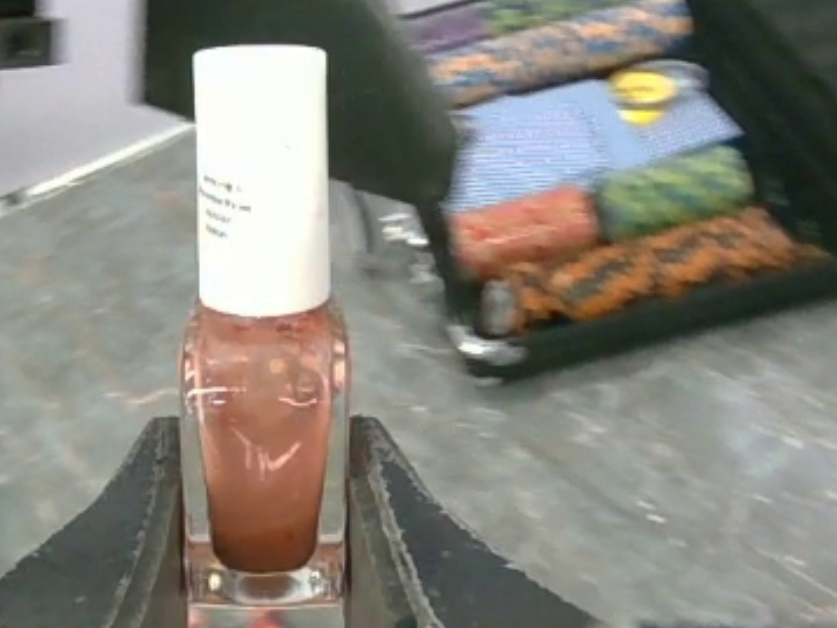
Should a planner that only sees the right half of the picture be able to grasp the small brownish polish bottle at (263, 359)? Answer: No
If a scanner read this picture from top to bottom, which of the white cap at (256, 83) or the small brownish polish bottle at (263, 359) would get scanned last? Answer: The small brownish polish bottle
